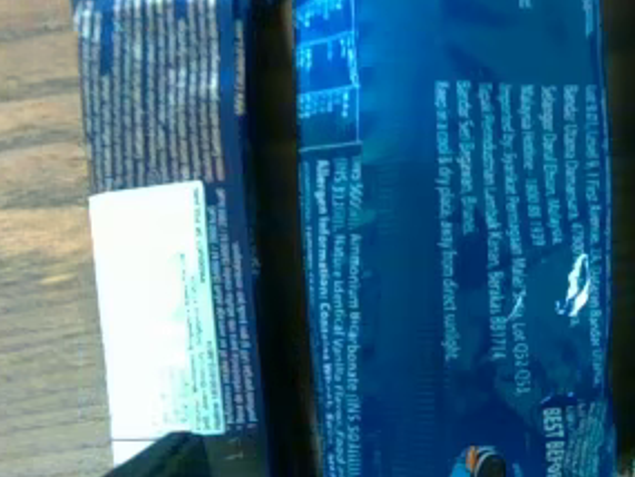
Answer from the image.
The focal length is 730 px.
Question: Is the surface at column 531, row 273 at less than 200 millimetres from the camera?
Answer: Yes.

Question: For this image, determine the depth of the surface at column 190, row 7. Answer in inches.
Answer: 5.0 inches.

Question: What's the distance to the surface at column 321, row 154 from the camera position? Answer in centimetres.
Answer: 10.7 centimetres.

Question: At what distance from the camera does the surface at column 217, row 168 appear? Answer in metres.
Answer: 0.122 metres.

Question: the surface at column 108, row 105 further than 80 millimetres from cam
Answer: Yes.

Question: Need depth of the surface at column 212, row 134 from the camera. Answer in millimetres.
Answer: 123 millimetres.

